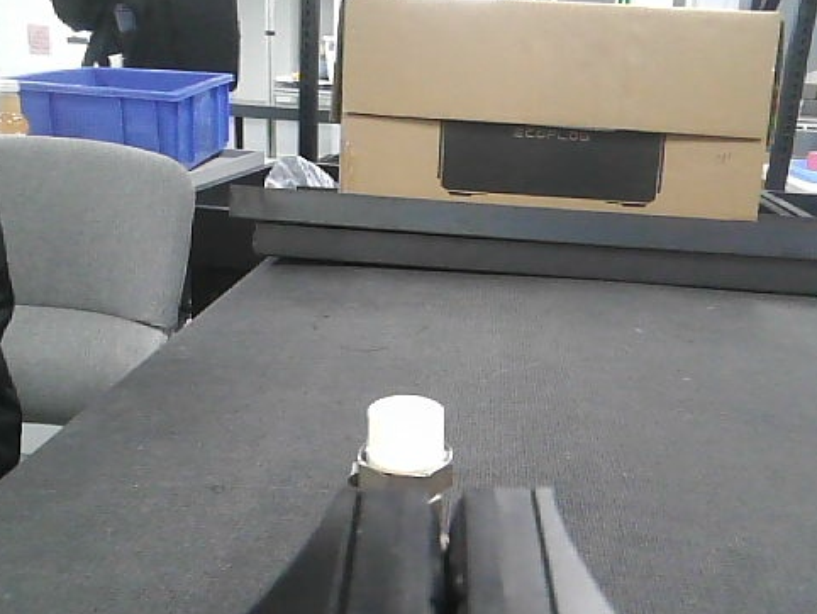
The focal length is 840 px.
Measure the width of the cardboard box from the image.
21.1 centimeters
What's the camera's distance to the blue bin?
129.8 centimeters
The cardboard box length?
44.8 centimeters
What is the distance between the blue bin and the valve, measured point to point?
108.9 centimeters
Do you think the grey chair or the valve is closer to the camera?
the valve
